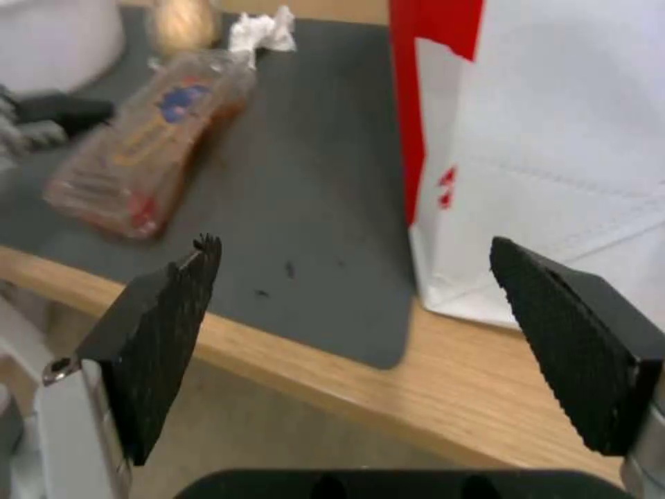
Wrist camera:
What distance separates the point at (23, 45) from the camera? Round it. Don't use digits.

Fifteen inches.

Depth reading at the point at (217, 328)? Round it. Don't use digits.

Ten inches.

Is the camera closer to the point at (369, 55) than to the point at (154, 206)? True or false?

False.

Say the depth of the point at (353, 239). Round it. Don't use digits.

Eleven inches.

Compute the depth of the point at (397, 217) in camera coordinates. Round it. Don't use digits.

Twelve inches.

I'd like to know the distance between the point at (217, 328) and the point at (369, 55). Round it. Don't use digits.

Thirteen inches.

How far would I have to move to get from the point at (353, 239) to the point at (23, 45) in a straight line? Round it. Don't use digits.

Sixteen inches.

Tell me the distance between the camera and the point at (305, 239). Round it. Don't use digits.

Twelve inches.

